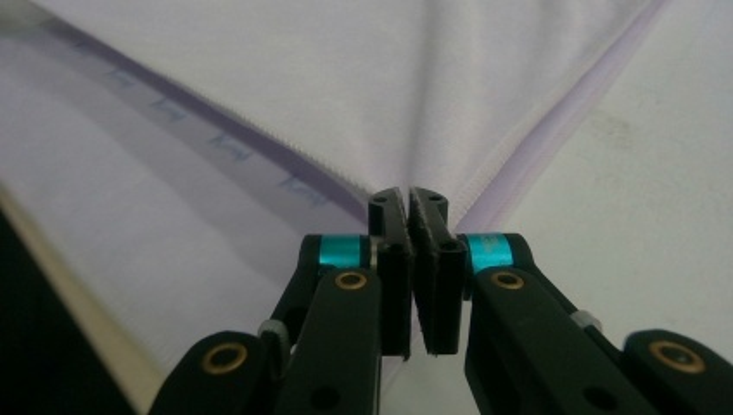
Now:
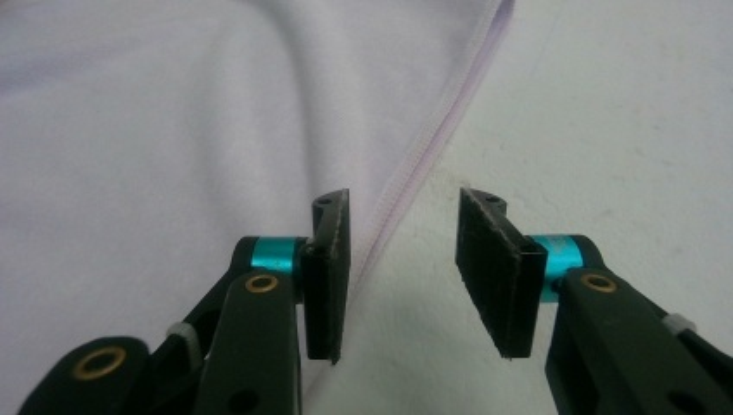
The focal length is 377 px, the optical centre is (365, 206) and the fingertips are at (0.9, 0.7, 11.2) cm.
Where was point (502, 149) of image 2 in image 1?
[657, 103]
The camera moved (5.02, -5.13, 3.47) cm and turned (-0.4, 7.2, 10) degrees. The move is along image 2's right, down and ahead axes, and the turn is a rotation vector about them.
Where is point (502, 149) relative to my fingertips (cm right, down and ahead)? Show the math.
Same point in image 1: (657, 103)
Lens distortion: small
Corrected for the turn = (657, 103) rotated by (0.4, -7.2, -10) degrees = (568, 67)
Disparity in y = 67 − 149 = -82 px
Pixels from centre = 67 − 206 = -139 px
Depth = (focal length × move down − pixels from centre × move ahead) ÷ disparity = (377 × (-5.13) − (-139) × 3.47) ÷ (-82) = (-1934.01 − (-482.33)) ÷ (-82) = -1451.68 ÷ (-82) = 17.7 cm
Right of the camera = (x − centre x) × depth ÷ focal length = (502 − 365) × 17.7 ÷ 377 = 6.4 cm
Down from the camera = (y − centre y) × depth ÷ focal length = (149 − 206) × 17.7 ÷ 377 = -2.7 cm
From the fingertips = (right, down, depth) − fingertips = (6.4, -2.7, 17.7) − (0.9, 0.7, 11.2) = (5.5, -3.4, 6.5) cm
Is that point where the fingertips would close? no
